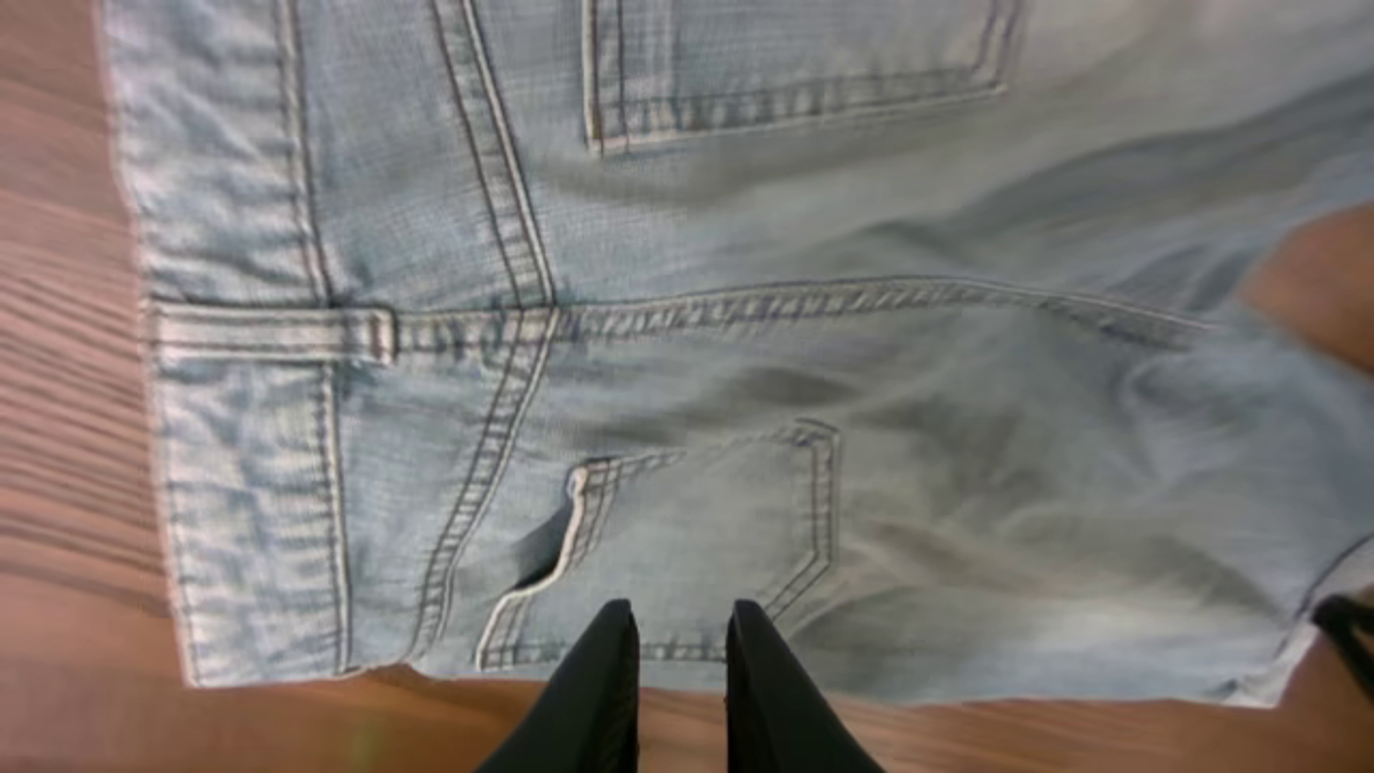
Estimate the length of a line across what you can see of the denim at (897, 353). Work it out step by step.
True size ≈ 42.5 cm
Edges: (147, 353), (1319, 353)
Size in pixels = 1319 − 147 = 1172 px
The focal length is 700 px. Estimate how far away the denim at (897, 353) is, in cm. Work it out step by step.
Distance = focal length × true size ÷ size in pixels = 700 × 42.5 ÷ 1172 = 25.4 cm
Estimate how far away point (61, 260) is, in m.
0.185
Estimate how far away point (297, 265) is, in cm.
20.8
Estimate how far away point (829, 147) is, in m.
0.222
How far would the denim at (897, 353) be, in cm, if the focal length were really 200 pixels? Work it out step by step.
Distance = focal length × true size ÷ size in pixels = 200 × 42.5 ÷ 1172 = 7.3 cm
